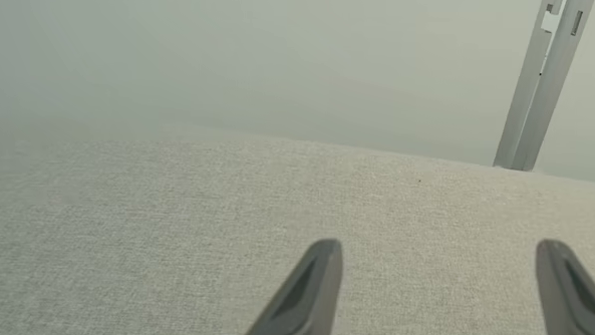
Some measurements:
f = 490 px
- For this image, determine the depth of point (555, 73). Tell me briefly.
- From where the picture was taken, point (555, 73) is about 70.4 centimetres away.
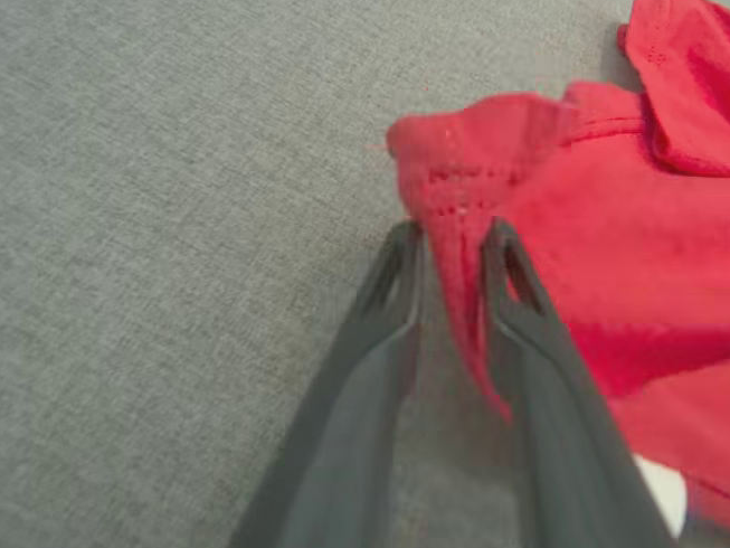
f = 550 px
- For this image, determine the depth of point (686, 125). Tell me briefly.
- From where the picture was taken, point (686, 125) is about 18.7 centimetres away.
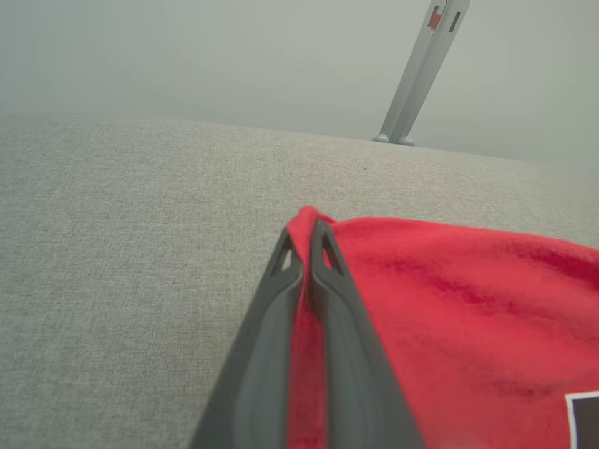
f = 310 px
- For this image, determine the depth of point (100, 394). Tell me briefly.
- From where the picture was taken, point (100, 394) is about 13.4 centimetres away.
